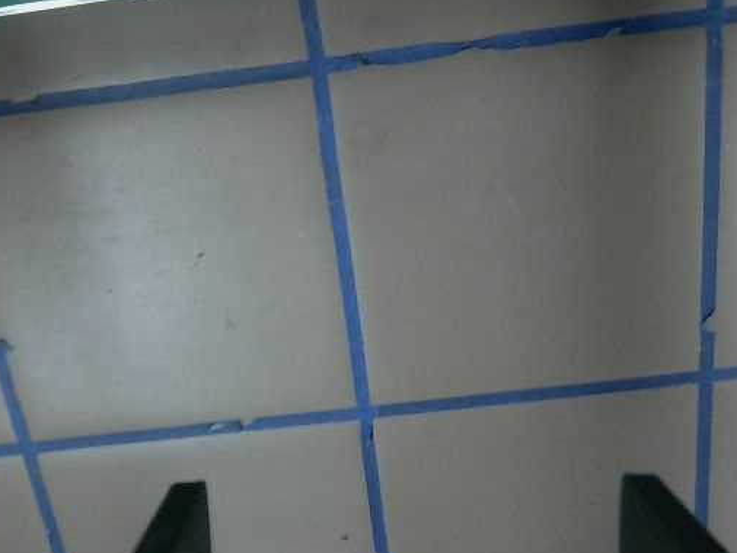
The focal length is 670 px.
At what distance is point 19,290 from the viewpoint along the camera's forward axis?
453 millimetres

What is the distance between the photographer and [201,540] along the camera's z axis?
0.142 metres

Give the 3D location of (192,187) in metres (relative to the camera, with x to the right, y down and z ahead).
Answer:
(-0.113, -0.058, 0.431)

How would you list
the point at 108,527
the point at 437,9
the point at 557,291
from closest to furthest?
the point at 437,9 → the point at 557,291 → the point at 108,527

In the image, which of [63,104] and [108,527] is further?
[108,527]

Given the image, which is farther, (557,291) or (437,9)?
(557,291)

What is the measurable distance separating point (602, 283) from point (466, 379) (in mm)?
114

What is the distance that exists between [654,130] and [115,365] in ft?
1.289

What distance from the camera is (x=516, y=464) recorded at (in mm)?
504

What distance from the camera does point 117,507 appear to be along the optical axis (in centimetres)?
51.1

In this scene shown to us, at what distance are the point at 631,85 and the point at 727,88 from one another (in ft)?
0.199

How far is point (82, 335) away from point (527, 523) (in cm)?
35.5

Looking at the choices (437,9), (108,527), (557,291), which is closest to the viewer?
(437,9)

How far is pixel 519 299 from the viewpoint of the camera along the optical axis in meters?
0.460

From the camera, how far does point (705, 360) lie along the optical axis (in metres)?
0.478

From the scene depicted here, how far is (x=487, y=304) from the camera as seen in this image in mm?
461

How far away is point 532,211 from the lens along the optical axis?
44.0 cm

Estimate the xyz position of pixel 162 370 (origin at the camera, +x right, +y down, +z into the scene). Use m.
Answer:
(-0.144, 0.066, 0.474)

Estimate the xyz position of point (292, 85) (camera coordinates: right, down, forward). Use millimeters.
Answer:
(-47, -118, 411)

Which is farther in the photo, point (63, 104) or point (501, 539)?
point (501, 539)

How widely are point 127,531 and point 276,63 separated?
367mm

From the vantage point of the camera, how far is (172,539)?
12.3 cm

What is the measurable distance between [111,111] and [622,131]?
0.321m
